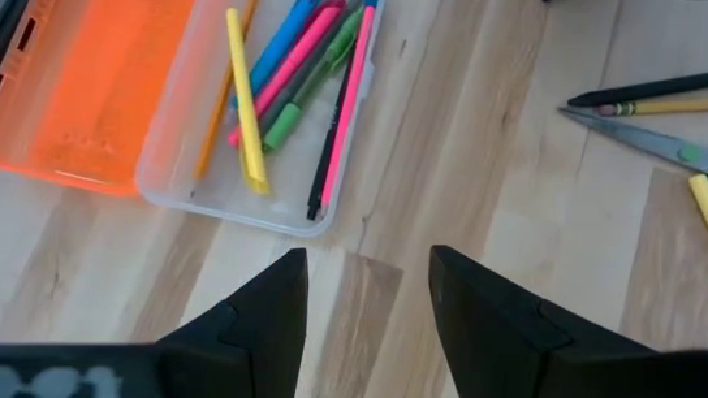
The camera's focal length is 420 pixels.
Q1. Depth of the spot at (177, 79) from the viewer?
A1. The depth is 287mm.

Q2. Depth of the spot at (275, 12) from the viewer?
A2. The depth is 323mm.

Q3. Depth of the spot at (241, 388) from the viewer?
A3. The depth is 51mm.

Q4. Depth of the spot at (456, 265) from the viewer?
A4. The depth is 94mm.

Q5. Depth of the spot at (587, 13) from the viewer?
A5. The depth is 308mm.

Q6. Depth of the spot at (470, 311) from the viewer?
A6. The depth is 83mm.

